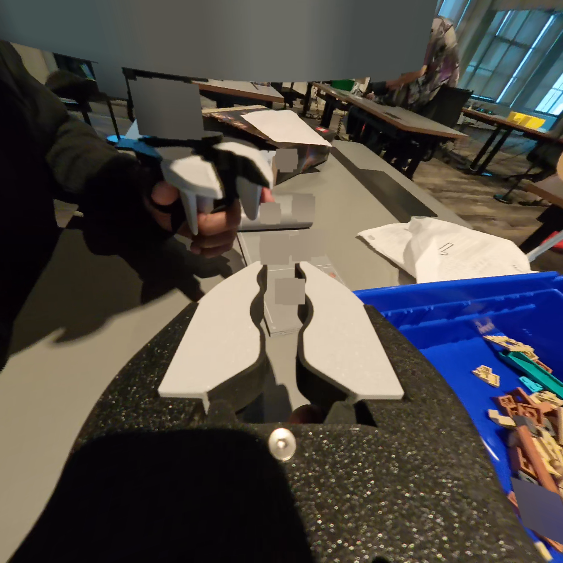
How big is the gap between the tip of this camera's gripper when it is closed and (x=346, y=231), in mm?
319

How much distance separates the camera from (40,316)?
0.225 metres

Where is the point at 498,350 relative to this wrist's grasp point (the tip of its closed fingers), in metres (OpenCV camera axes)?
(0.263, 0.093, 0.143)

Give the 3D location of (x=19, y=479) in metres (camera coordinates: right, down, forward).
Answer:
(-0.165, 0.125, 0.149)

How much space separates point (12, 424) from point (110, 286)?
13.5cm

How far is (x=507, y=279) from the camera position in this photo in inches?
8.54

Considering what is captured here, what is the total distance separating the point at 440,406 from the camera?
0.061m

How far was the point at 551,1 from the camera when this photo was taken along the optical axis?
175.00 inches

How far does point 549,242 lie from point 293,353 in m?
0.454

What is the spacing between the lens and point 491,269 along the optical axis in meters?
0.335

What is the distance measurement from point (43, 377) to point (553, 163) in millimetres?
5403

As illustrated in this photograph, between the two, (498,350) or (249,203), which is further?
(498,350)

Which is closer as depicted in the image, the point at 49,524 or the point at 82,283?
the point at 49,524

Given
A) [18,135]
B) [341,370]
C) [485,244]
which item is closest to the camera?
[341,370]

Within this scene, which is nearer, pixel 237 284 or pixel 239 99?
pixel 237 284

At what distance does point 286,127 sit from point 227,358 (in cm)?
57.6

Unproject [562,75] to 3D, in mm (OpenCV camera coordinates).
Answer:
(5638, -4126, 4738)

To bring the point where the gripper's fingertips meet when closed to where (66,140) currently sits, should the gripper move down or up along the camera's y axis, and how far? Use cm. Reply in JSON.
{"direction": "up", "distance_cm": 16.8}

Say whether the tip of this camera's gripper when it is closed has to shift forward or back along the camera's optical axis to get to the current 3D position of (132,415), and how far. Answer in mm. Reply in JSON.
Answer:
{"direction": "back", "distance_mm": 86}

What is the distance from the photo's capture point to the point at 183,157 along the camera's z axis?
16.9cm

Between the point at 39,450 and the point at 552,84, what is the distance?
849.5 cm

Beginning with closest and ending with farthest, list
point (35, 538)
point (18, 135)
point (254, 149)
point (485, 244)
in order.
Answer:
point (35, 538) < point (254, 149) < point (18, 135) < point (485, 244)

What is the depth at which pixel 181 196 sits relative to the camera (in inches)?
7.48

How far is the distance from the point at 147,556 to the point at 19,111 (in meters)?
0.369

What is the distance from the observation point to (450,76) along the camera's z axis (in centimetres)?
273.3

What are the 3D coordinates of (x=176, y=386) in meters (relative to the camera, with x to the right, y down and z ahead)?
(-0.029, 0.029, 0.064)

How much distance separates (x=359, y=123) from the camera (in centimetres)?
305.3
